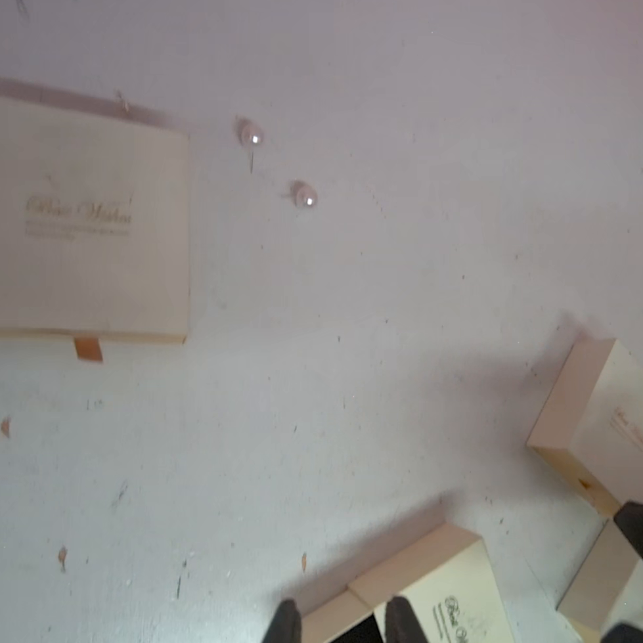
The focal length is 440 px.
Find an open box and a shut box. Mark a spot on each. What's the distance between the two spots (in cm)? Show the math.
Open box: at (446, 607), depth ≈ 25.2 cm
Shut box: at (69, 209), depth ≈ 19.0 cm
Difference across the image ≈ 26.1 cm
Depth difference = 25.2 − 19.0 = 6.2 cm
Total distance = √(difference across the image² + depth difference²) = √(26.1² + 6.2²) = 26.8 cm
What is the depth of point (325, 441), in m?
0.265
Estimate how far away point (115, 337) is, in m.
0.197
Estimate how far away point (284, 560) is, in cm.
25.1
